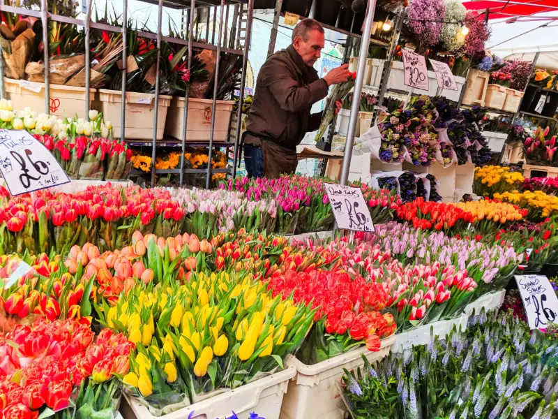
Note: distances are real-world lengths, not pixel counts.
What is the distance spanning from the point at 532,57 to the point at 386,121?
5.05 metres

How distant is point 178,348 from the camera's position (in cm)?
81

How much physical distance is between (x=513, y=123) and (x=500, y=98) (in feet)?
2.04

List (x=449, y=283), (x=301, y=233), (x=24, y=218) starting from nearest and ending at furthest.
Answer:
(x=24, y=218)
(x=449, y=283)
(x=301, y=233)

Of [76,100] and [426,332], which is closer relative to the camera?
[426,332]

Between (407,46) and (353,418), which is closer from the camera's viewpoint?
(353,418)

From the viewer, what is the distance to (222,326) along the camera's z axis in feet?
3.01

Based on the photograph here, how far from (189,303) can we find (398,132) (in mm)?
2514

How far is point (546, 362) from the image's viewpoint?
4.09ft

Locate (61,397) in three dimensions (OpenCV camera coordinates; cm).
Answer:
(-37, 32, 70)

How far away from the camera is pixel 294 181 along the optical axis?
91.0 inches

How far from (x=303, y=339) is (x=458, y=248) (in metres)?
1.15

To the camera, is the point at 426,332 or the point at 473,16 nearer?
the point at 426,332

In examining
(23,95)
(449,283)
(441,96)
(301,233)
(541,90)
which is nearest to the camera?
(449,283)

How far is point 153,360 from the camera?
0.80 m

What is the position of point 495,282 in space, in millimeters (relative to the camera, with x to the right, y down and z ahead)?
(942, 317, 1778)

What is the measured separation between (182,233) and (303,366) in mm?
806

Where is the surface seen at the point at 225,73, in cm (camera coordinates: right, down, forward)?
(-44, -111, 334)

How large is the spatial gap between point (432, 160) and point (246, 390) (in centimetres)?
283

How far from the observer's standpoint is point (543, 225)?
2.73 m

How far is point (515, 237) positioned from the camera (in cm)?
228

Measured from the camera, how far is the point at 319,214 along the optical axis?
208 cm

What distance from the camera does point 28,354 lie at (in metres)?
0.76
